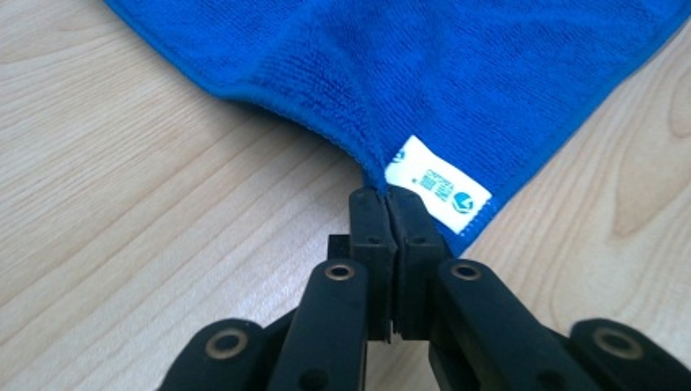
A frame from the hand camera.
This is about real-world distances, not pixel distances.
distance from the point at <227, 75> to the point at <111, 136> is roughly 0.05 meters
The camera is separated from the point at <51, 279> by 0.12 meters.
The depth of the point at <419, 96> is 0.13 meters.
